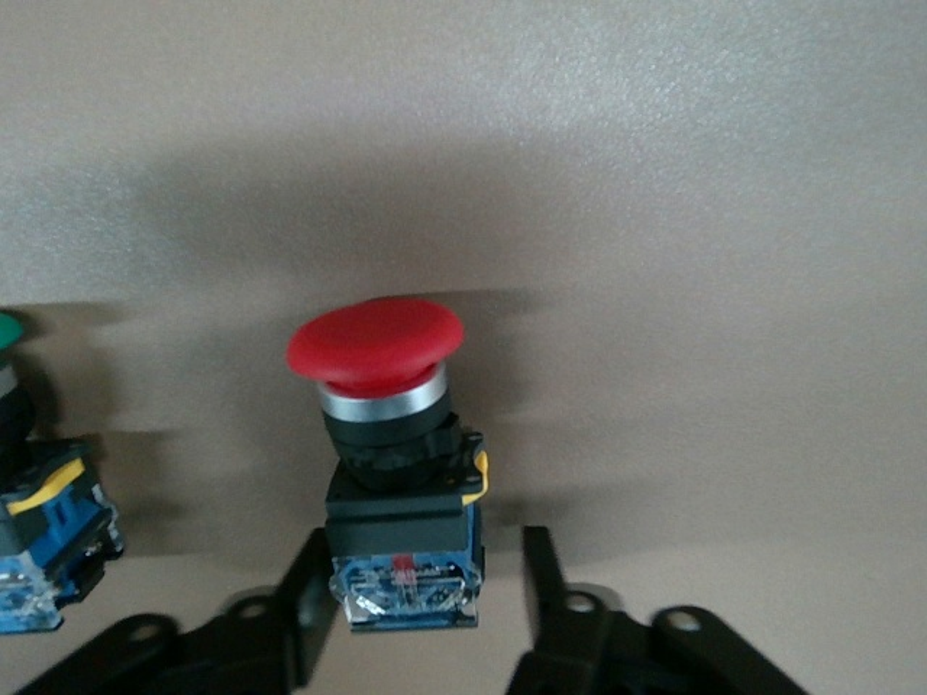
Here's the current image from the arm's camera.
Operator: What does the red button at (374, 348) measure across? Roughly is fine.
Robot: Just about 4 cm.
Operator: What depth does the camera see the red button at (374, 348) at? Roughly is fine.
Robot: Somewhere near 12 cm.
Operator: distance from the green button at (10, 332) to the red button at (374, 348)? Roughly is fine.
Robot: Looks like 9 cm.
